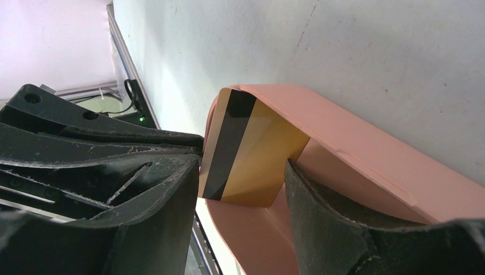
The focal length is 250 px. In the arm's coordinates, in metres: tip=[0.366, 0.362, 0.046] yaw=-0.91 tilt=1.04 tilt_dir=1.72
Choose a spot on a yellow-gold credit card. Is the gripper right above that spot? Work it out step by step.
Yellow-gold credit card: pixel (257, 155)
Where the gripper would land: (242, 165)
Offset right in the picture ~ 0.006 m
Offset up in the picture ~ 0.008 m
Picture right, in the arm's axes = (cos(yaw), sin(yaw)) = (cos(-0.91), sin(-0.91)) = (0.614, -0.790)
Picture up, in the arm's axes = (-sin(yaw), cos(yaw)) = (0.790, 0.614)
Move = offset right * picture right + offset up * picture up = 0.006 * (0.614, -0.790) + 0.008 * (0.790, 0.614) = (0.010, 0.000) m
Goal = tip + move = (0.366, 0.362) + (0.010, 0.000) = (0.376, 0.362) m
Distance to move = sqrt(0.010**2 + 0.000**2) = 0.010 m
Lined up (within 0.02 m)? 0.010 < 0.02, so yes
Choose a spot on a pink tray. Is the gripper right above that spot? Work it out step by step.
Pink tray: pixel (372, 166)
Where the gripper would land: (242, 165)
Offset right in the picture ~ 0.076 m
Offset up in the picture ~ 0.041 m
Picture right, in the arm's axes = (cos(yaw), sin(yaw)) = (cos(-0.91), sin(-0.91)) = (0.614, -0.790)
Picture up, in the arm's axes = (-sin(yaw), cos(yaw)) = (0.790, 0.614)
Move = offset right * picture right + offset up * picture up = 0.076 * (0.614, -0.790) + 0.041 * (0.790, 0.614) = (0.079, -0.035) m
Goal = tip + move = (0.366, 0.362) + (0.079, -0.035) = (0.445, 0.327) m
Distance to move = sqrt(0.079**2 + (-0.035)**2) = 0.086 m
Lined up (within 0.02 m)? 0.086 >= 0.02, so no
